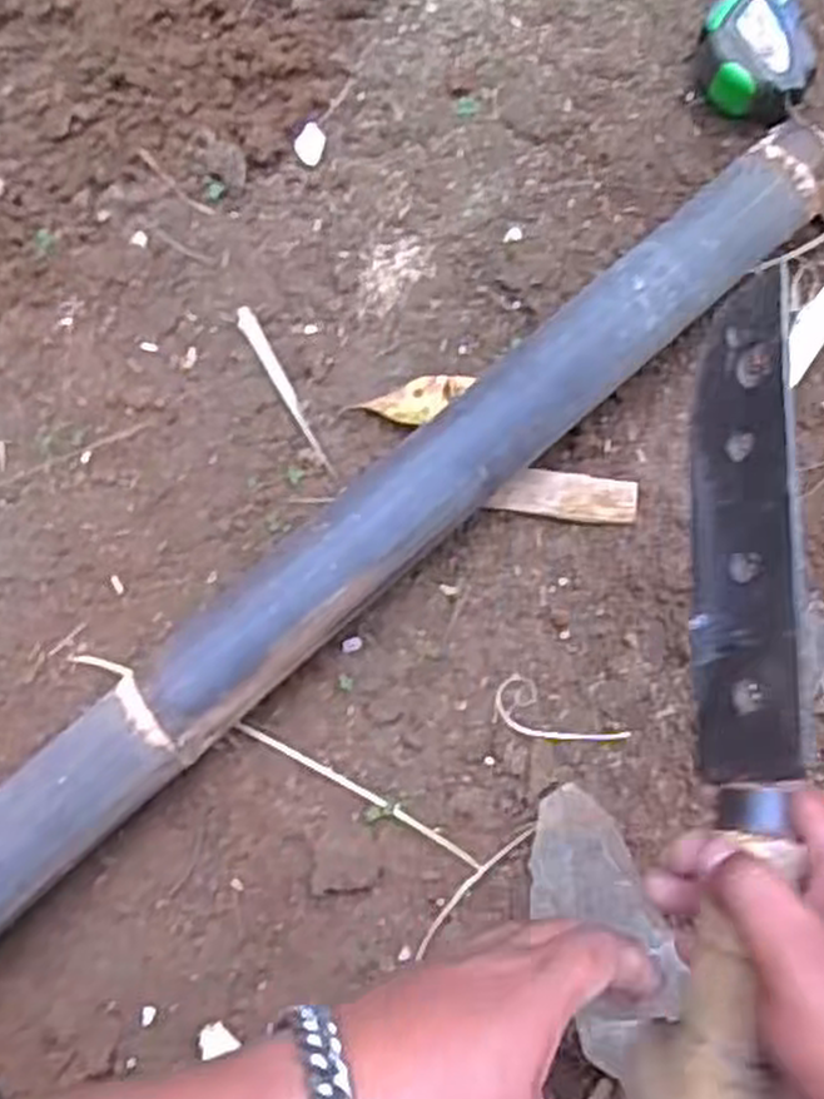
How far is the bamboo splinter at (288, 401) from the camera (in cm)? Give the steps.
Edges: (240, 307), (330, 477)
Actual span ≈ 11.0 cm
Apparent span = √((330 − 240)² + (477 − 307)²) = 192 px
Focal length ≈ 1000 px
Distance = focal length × actual span ÷ apparent span = 1000 × 11.0 ÷ 192 = 57.3 cm
